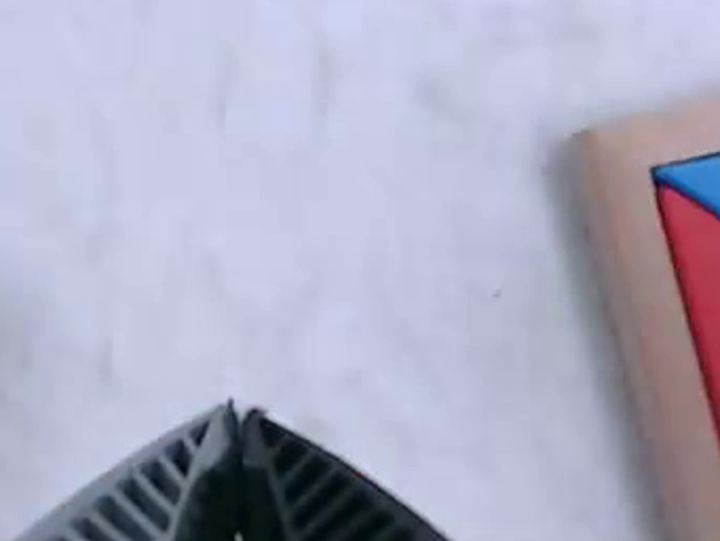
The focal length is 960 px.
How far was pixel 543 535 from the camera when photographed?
169 mm

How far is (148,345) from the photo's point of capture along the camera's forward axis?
157mm

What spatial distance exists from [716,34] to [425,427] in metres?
0.08

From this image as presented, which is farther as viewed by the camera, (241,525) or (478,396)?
(478,396)

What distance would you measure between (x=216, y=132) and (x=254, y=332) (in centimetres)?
3.4

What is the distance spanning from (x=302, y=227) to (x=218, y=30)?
3.5 cm

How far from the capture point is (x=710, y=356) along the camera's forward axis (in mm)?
169

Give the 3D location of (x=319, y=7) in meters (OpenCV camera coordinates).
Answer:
(-0.007, -0.043, 0.156)

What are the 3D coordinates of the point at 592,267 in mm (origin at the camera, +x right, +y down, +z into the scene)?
(39, -1, 167)

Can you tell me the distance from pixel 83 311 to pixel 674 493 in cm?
10.4

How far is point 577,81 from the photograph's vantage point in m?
0.16

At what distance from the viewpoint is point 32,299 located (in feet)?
0.50

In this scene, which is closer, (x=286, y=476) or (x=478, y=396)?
(x=286, y=476)

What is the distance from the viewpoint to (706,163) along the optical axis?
16.8cm

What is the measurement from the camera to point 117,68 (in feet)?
0.50

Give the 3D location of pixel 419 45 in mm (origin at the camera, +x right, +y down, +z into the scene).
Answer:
(10, -37, 159)

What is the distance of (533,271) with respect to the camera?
0.17m

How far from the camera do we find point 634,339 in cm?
16.6

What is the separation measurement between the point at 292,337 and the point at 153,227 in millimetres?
30

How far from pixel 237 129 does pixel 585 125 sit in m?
0.06

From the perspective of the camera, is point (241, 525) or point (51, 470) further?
point (51, 470)
